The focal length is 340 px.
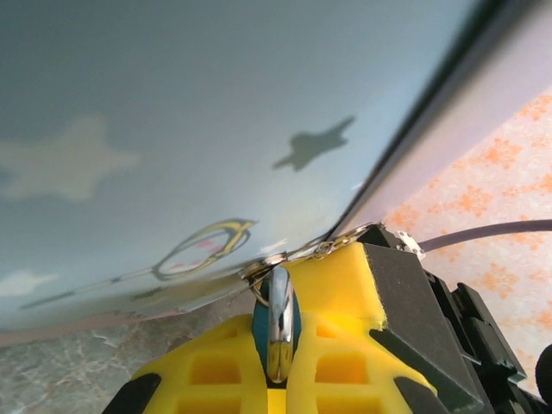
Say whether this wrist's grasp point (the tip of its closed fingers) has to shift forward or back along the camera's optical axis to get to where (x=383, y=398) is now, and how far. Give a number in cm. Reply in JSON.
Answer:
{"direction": "back", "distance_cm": 3.8}

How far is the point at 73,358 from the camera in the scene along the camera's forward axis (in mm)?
137

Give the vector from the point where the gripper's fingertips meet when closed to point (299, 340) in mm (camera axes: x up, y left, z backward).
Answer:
(5, -5, 17)

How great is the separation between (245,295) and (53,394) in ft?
0.425

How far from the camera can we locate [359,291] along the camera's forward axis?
10.2 centimetres

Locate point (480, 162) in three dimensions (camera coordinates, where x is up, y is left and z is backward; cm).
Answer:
(8.2, -37.9, -61.0)

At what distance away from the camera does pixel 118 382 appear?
150 mm

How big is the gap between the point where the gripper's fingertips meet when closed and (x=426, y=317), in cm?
4.9

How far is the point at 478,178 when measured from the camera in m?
0.607

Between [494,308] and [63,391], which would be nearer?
[63,391]

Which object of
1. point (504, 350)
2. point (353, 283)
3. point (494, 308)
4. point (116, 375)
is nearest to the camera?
point (353, 283)

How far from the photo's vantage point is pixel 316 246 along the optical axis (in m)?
0.113

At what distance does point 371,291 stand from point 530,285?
1.962ft

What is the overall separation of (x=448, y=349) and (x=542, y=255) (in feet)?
1.928

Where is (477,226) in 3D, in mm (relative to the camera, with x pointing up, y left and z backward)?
(-33, -365, -597)

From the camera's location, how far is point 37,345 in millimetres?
127

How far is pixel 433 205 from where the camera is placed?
63.9 cm

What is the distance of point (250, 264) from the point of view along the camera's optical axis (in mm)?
100

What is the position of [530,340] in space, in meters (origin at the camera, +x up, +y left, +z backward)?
(-0.210, -0.411, -0.534)

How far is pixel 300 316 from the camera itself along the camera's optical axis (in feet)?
0.281

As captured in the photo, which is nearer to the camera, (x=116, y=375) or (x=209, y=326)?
(x=116, y=375)

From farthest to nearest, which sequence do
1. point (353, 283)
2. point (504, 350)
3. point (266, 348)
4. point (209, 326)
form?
point (209, 326) → point (504, 350) → point (353, 283) → point (266, 348)

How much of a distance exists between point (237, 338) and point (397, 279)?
6.1 centimetres

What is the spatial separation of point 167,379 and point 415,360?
0.217ft

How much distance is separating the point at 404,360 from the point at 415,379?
36 mm

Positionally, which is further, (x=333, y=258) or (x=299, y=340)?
(x=333, y=258)

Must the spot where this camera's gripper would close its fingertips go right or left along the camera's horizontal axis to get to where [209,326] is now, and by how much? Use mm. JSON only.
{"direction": "left", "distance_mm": 39}
